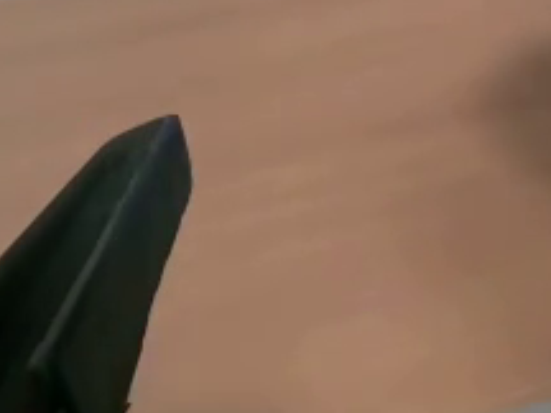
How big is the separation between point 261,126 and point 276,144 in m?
0.03

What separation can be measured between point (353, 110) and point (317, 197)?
99mm

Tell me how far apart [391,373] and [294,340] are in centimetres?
6.5

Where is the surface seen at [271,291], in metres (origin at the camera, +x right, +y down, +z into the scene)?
(0.001, 0.055, 0.545)

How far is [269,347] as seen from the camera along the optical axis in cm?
51.4

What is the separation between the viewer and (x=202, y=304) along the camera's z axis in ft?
1.80

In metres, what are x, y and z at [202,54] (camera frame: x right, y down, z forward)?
(-0.059, -0.135, 0.748)

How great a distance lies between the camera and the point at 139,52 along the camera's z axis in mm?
767

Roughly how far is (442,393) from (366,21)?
39.6cm

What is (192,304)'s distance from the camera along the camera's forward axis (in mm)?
550

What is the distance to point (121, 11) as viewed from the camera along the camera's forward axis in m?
0.83

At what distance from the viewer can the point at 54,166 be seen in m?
0.67

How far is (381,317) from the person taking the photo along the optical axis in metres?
0.51

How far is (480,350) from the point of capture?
48.2 centimetres

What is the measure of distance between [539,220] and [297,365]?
190 mm

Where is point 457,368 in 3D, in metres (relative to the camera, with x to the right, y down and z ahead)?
(0.108, 0.095, 0.477)

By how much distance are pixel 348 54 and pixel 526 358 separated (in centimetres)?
34.0

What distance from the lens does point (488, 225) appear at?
1.801ft
